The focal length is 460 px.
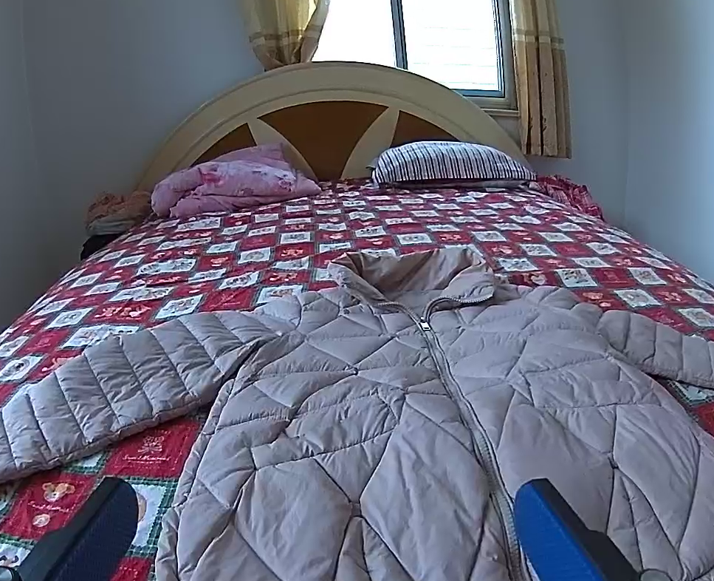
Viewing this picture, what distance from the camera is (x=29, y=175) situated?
170.9 cm

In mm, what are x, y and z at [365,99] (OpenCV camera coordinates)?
(49, -826, 1843)

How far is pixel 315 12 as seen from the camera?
1704mm

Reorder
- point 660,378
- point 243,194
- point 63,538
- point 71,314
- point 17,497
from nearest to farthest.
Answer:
point 63,538
point 17,497
point 660,378
point 71,314
point 243,194

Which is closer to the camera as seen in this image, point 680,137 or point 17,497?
point 17,497

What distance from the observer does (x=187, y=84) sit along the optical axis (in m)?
1.818

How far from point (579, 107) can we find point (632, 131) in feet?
1.041

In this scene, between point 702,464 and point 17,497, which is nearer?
point 702,464

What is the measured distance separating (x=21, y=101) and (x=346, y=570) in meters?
2.359

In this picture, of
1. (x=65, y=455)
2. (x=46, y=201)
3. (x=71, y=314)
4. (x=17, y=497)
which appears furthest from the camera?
(x=46, y=201)

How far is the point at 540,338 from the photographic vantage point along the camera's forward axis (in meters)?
0.477

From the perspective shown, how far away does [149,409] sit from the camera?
452mm

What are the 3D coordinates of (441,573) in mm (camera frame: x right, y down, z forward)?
(58, 179, 248)

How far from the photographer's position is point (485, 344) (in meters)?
0.510

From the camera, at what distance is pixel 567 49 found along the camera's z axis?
179.5 centimetres

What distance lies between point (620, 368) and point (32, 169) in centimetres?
234.4

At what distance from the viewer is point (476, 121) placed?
6.187 ft

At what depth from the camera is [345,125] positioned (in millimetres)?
1885

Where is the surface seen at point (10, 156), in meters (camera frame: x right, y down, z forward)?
(-1.529, -0.672, 1.553)

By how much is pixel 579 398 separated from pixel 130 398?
47.0cm

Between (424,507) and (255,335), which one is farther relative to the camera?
(255,335)

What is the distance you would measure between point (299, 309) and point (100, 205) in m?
1.633

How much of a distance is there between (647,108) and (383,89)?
127.4cm
